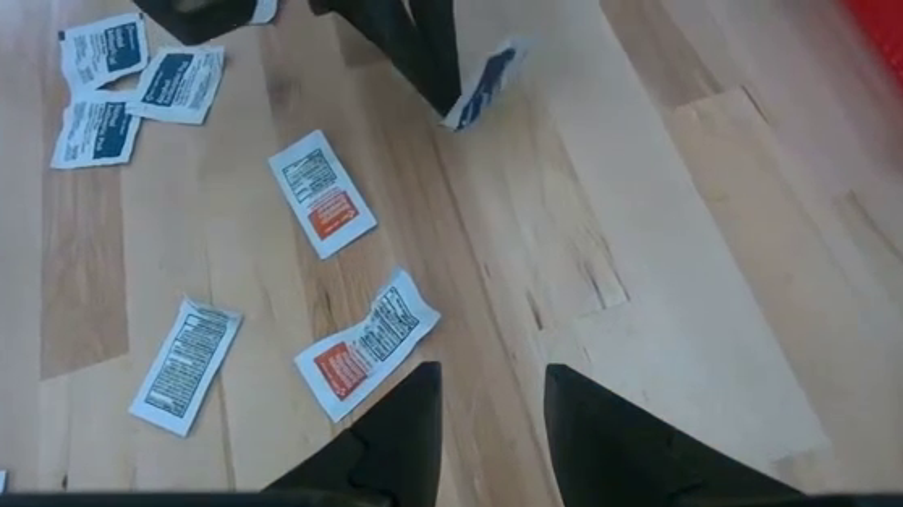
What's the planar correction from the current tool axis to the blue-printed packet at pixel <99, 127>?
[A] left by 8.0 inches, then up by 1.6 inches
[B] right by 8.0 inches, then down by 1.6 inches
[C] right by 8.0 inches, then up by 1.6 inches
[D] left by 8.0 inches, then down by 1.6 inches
A

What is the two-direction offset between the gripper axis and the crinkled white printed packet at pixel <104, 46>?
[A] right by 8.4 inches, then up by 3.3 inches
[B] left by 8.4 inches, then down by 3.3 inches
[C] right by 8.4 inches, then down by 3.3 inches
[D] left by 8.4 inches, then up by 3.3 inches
D

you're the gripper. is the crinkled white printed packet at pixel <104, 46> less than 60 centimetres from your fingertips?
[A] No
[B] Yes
B

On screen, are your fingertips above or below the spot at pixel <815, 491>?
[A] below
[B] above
B

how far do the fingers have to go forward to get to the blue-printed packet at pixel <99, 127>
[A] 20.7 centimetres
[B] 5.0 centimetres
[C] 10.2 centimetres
A

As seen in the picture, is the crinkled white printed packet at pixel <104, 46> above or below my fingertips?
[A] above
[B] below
A

